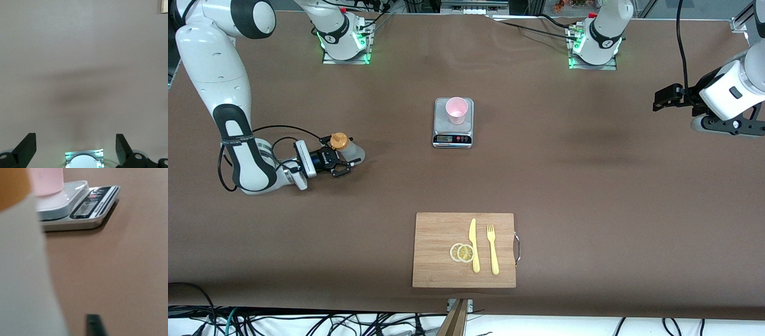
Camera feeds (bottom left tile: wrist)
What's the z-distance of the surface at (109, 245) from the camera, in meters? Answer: Roughly 0.367 m from the viewpoint.
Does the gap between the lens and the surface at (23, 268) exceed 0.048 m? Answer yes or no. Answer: yes
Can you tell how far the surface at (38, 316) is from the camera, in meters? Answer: Around 0.118 m.
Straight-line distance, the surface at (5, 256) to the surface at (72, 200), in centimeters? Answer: Straight line: 35.9 cm.
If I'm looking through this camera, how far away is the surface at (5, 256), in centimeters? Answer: The depth is 9.5 cm.
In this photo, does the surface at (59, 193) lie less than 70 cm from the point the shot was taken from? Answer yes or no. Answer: yes
